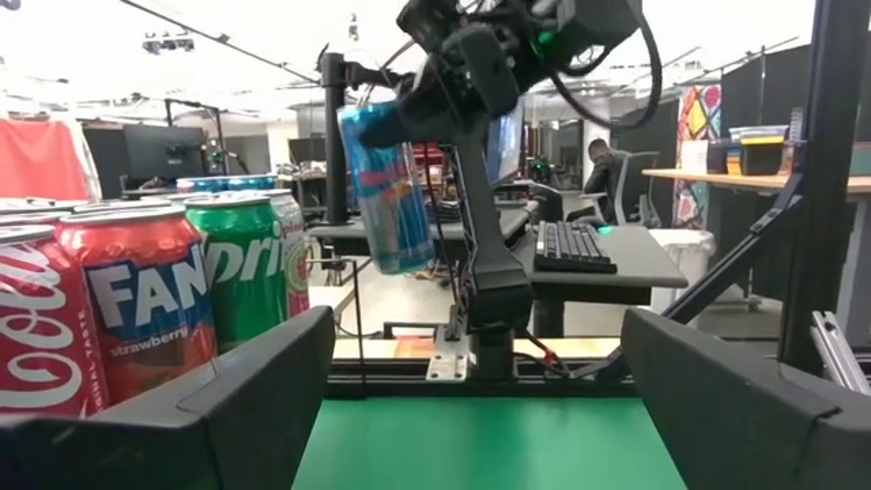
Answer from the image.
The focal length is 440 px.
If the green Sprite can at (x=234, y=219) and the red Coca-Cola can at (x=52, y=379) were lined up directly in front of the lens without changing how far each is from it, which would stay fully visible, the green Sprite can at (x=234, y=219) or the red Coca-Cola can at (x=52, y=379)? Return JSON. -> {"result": "the red Coca-Cola can"}
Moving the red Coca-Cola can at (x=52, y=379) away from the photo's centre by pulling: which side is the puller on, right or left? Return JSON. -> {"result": "left"}
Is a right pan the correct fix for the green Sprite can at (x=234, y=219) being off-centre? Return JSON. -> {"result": "no"}
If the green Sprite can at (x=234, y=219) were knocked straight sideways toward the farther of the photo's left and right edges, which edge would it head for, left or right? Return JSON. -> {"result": "right"}
